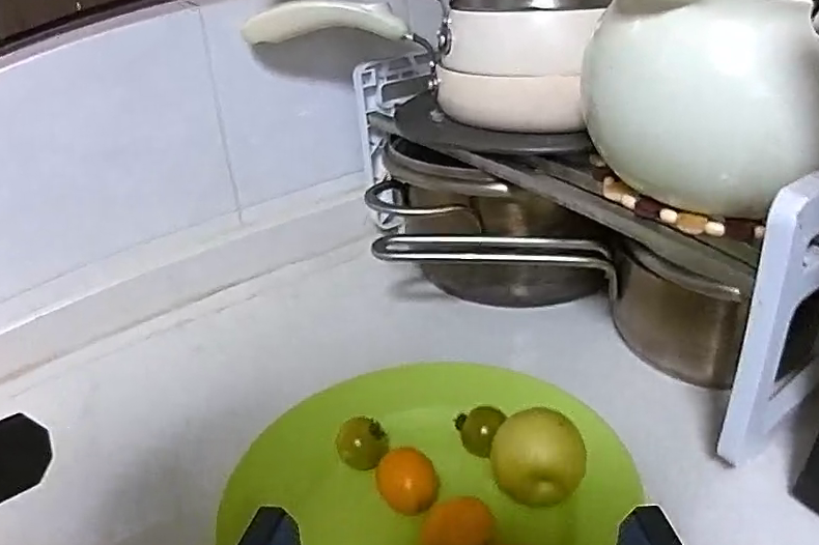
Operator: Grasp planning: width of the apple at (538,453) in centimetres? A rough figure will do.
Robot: 5 cm
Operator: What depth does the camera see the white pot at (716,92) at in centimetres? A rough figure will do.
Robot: 26 cm
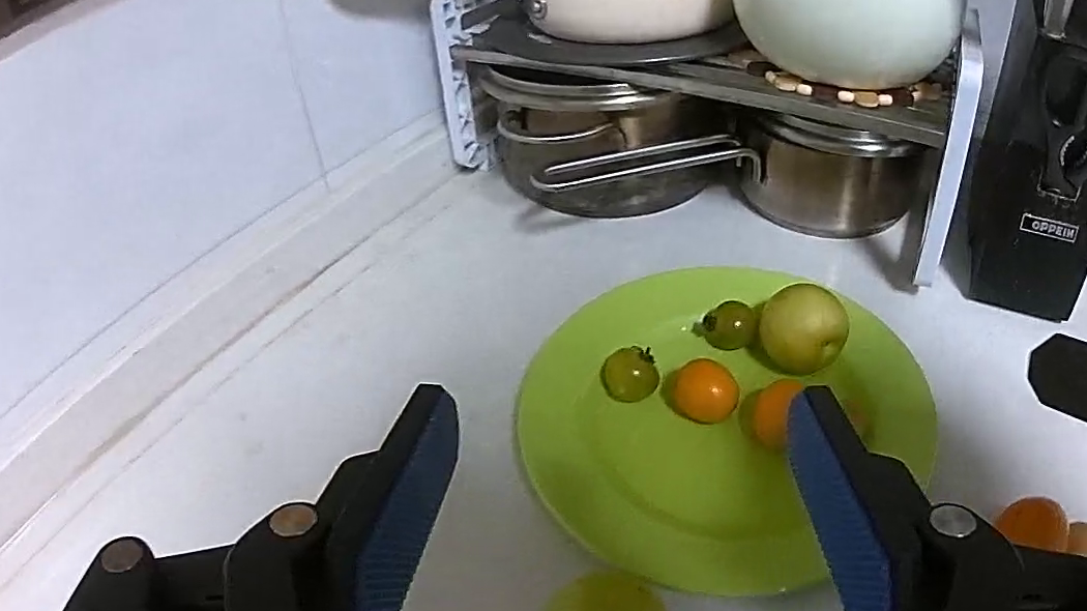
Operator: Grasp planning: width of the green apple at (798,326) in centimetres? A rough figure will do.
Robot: 5 cm
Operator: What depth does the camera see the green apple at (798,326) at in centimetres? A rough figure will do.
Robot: 33 cm
